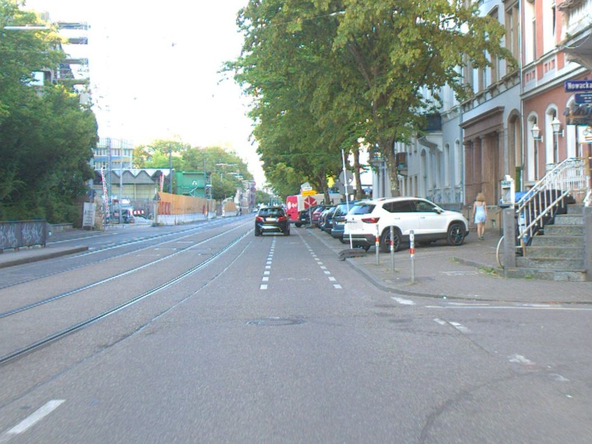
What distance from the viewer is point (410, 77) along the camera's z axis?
1096 inches

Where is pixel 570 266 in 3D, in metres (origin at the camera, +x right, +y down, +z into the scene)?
(4.98, 0.77, 16.45)

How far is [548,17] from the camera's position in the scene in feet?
94.4

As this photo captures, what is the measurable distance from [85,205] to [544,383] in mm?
64430

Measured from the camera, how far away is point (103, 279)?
2003cm

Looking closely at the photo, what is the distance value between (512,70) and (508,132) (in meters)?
2.24

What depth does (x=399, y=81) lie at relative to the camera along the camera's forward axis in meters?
29.1

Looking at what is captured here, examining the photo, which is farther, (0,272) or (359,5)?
(359,5)

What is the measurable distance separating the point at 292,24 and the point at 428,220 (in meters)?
7.16

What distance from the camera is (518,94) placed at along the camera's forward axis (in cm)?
3246

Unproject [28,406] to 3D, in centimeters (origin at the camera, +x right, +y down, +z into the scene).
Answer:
(-206, 136, 738)

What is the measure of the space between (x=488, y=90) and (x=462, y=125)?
490cm

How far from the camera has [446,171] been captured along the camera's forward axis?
47163 mm

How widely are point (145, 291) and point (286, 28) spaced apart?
575 inches

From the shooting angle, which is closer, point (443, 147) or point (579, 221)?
point (579, 221)

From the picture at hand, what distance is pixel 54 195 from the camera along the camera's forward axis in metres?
67.7

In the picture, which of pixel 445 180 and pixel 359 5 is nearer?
pixel 359 5

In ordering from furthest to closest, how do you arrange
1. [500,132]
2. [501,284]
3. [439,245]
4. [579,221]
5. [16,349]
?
1. [500,132]
2. [439,245]
3. [579,221]
4. [501,284]
5. [16,349]

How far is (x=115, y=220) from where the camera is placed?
78741mm

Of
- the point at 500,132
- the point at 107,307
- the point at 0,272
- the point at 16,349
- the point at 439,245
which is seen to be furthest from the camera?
the point at 500,132

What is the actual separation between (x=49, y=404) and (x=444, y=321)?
19.2ft

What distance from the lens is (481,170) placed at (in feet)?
130

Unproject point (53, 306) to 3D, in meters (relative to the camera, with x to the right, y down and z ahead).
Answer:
(-3.73, 1.24, 14.65)
